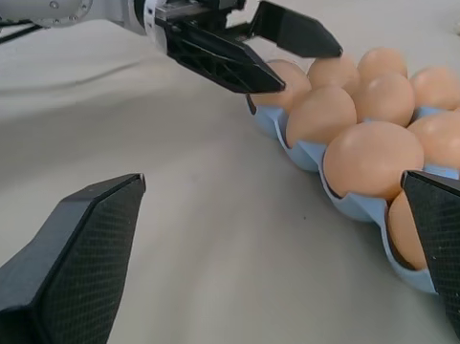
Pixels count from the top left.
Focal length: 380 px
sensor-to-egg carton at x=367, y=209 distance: 17.3 cm
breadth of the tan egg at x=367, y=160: 4.7 cm
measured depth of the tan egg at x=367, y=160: 17.5 cm
